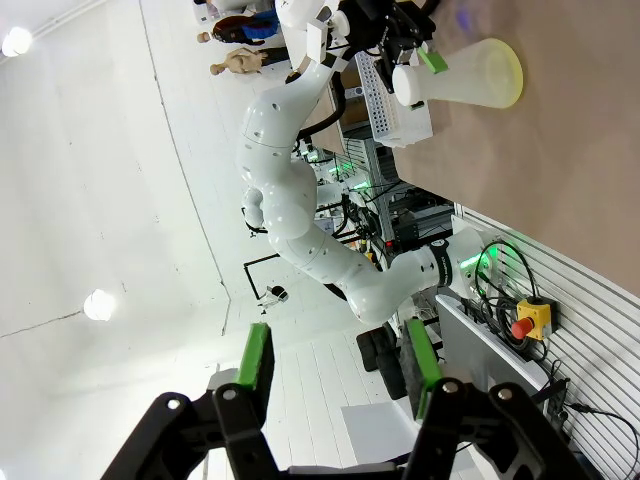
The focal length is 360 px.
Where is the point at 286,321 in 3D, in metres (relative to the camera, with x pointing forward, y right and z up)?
(4.486, -0.448, -0.977)

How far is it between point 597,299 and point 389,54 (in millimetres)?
554

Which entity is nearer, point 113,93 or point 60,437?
point 60,437

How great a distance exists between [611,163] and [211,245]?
4782 millimetres

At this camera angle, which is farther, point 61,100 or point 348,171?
point 61,100

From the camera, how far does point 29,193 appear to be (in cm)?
369.8

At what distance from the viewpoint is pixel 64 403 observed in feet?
11.319

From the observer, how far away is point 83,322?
4.693 m

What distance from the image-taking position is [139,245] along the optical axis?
4434mm

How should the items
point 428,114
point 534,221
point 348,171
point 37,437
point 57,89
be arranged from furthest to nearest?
point 57,89 > point 37,437 > point 348,171 > point 428,114 > point 534,221

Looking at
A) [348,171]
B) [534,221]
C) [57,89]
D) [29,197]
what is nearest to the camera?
[534,221]

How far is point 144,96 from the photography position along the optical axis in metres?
3.790

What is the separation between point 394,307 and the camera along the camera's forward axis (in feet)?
2.825

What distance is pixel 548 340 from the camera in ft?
2.326

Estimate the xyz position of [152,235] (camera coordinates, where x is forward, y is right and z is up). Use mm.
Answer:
(4442, -2240, 110)

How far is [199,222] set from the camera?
4.559 meters

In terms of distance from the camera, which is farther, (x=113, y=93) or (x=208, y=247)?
(x=208, y=247)

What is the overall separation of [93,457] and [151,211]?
10.103ft

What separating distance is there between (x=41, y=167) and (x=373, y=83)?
15.598 feet

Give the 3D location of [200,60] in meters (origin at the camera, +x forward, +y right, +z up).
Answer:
(3.819, -1.464, 2.207)

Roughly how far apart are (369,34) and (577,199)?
0.350 meters

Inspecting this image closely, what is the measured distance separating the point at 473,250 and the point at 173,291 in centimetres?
468.6

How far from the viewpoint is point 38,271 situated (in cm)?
405.5
